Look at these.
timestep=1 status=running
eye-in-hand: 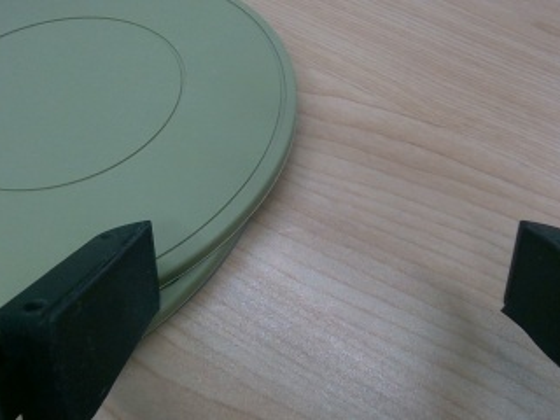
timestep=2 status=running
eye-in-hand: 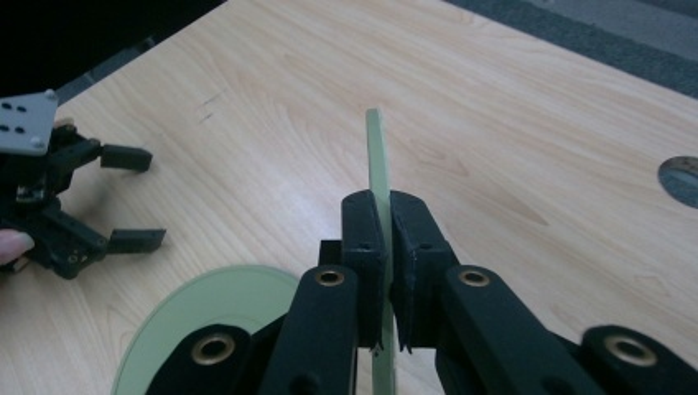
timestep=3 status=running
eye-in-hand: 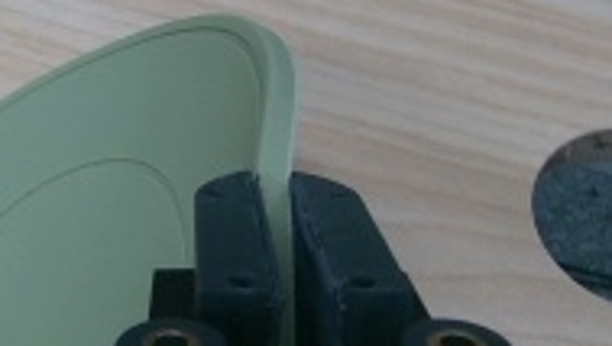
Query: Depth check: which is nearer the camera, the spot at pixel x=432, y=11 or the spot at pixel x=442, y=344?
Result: spot at pixel x=442, y=344
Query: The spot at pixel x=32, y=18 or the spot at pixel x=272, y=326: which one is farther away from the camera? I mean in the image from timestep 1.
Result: spot at pixel x=32, y=18
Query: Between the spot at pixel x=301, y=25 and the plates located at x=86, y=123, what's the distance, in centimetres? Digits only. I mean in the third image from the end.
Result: 10.9
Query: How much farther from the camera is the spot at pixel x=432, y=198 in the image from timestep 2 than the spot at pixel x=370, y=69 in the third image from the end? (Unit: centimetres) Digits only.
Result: 13.5
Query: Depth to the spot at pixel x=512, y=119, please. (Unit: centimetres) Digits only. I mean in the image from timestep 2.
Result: 32.7
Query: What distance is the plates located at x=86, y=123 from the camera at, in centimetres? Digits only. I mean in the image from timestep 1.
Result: 11.7
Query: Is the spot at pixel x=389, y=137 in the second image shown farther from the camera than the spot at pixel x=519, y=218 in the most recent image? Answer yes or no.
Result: Yes
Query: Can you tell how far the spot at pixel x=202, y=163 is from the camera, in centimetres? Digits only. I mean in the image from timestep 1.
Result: 10.5
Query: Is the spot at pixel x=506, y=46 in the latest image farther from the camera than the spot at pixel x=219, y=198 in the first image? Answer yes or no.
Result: Yes
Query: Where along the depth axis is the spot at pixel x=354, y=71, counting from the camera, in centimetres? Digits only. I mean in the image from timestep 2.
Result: 38.7
